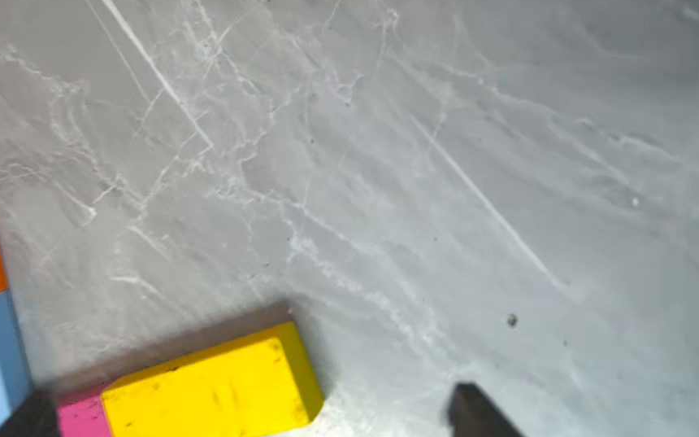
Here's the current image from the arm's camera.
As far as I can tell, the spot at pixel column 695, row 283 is 0.171 m from the camera.
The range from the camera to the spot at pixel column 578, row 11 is 0.164 m.
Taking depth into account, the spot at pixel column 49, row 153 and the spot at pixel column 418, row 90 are 0.173 m apart.
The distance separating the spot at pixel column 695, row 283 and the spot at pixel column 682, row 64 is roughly 0.055 m.
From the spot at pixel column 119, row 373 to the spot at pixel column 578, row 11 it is 0.223 m.
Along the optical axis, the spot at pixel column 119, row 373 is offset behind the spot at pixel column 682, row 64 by 0.085 m.
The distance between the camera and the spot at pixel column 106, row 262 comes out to 0.237 m.
